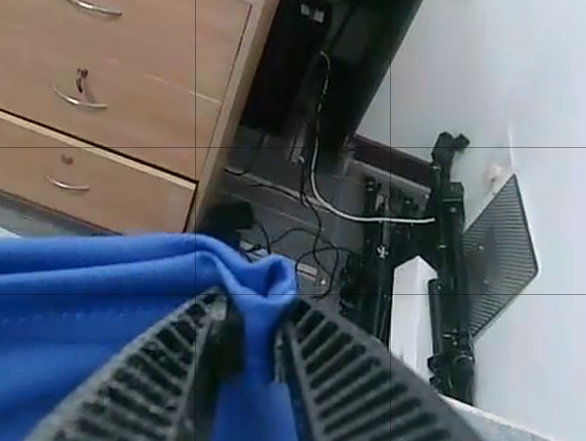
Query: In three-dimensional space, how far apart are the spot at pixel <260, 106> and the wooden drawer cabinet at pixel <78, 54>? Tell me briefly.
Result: Just about 0.63 metres.
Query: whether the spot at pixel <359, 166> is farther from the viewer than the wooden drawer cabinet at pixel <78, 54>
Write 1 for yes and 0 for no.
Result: 1
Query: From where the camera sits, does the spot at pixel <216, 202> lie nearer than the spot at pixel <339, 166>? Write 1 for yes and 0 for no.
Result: 1
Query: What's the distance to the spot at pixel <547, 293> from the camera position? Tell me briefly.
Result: The camera is 1.02 metres from the spot at pixel <547, 293>.
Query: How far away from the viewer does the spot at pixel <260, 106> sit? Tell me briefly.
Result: Roughly 1.62 metres from the viewpoint.
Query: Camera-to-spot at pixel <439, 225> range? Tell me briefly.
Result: Around 1.45 metres.
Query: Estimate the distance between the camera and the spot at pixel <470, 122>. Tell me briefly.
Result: It's 1.61 metres away.
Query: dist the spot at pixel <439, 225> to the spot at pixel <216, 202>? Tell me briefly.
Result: 0.51 metres
